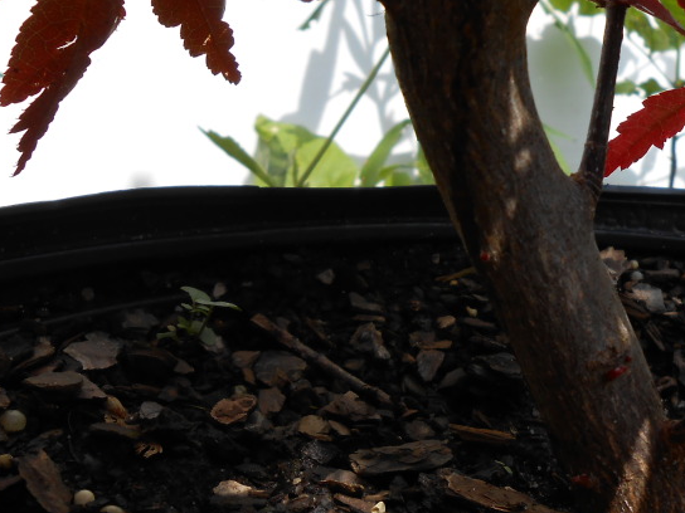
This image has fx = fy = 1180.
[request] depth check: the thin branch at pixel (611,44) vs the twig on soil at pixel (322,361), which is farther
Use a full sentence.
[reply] From the camera's viewpoint, the farther of the thin branch at pixel (611,44) and the twig on soil at pixel (322,361) is the twig on soil.
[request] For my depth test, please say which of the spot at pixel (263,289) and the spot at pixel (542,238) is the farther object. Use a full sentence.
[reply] Comparing the spot at pixel (263,289) with the spot at pixel (542,238), the object at greater depth is the spot at pixel (263,289).
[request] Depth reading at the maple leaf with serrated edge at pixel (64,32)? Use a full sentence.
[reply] The distance between the lens and the maple leaf with serrated edge at pixel (64,32) is 23.8 cm.
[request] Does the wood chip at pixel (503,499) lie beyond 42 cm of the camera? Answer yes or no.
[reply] No
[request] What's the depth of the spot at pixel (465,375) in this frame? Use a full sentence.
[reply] Seen from the camera, the spot at pixel (465,375) lies at a depth of 29.8 cm.
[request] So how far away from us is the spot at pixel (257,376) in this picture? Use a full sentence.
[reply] The range from the camera to the spot at pixel (257,376) is 29.2 cm.
